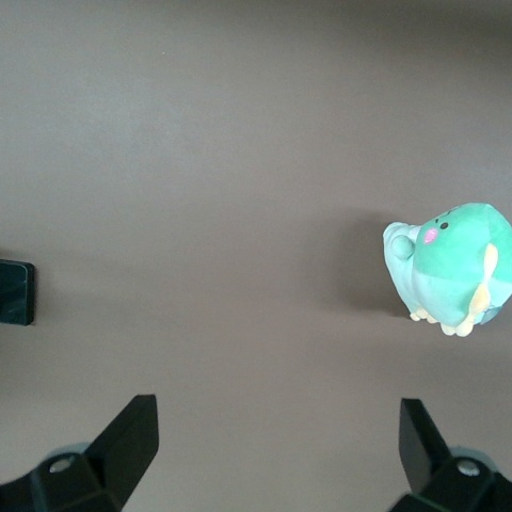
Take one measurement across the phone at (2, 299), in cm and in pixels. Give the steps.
Real span ~ 8.6 cm
Opposite edges: (1, 323), (4, 260)
Apparent span = sqrt((4 - 1)**2 + (323 - 260)**2) = 63 px
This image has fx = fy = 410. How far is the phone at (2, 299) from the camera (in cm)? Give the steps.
Depth = focal length * real span / apparent span = 410 * 8.6 / 63 = 56.0 cm
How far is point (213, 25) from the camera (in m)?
0.52
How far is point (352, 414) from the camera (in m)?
0.59
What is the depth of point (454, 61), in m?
0.53
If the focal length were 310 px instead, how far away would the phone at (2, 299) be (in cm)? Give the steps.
Depth = focal length * real span / apparent span = 310 * 8.6 / 63 = 42.3 cm
